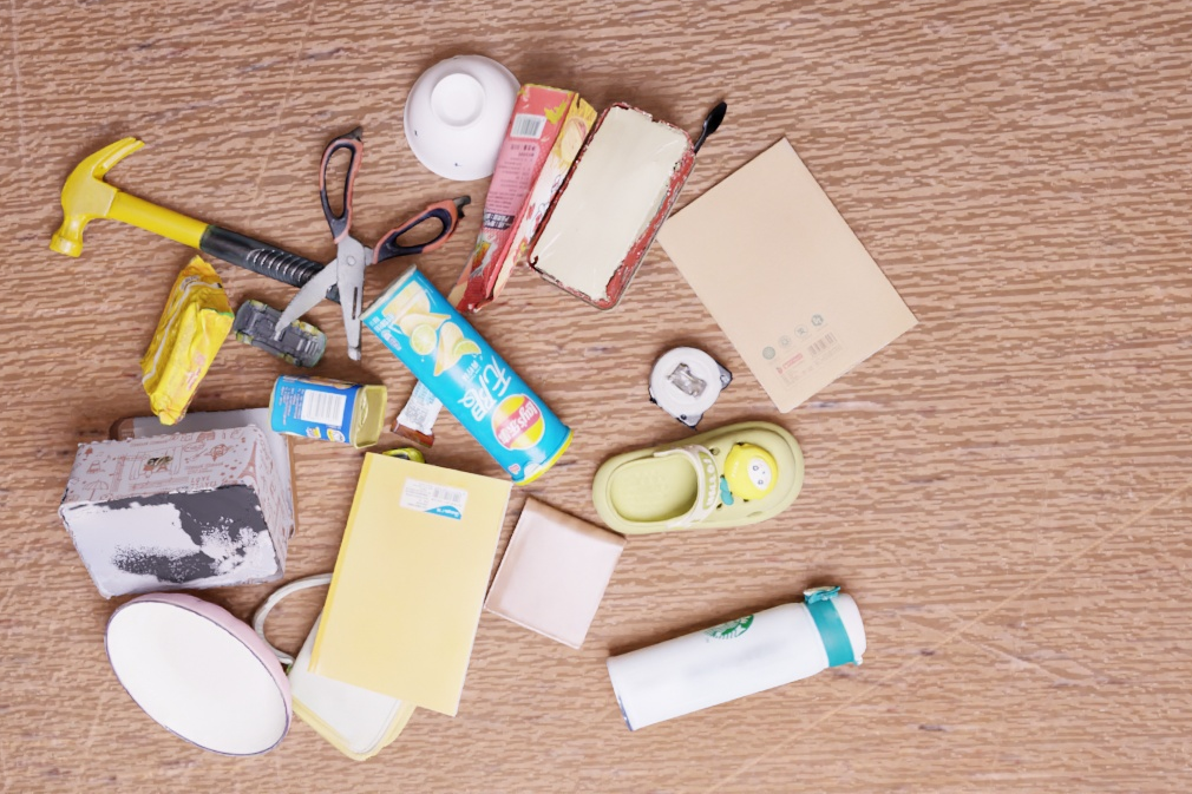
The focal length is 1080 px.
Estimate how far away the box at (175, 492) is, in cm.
100.8
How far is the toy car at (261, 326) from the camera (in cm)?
102.2
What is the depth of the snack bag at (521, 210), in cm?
95.9
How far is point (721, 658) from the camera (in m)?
0.93
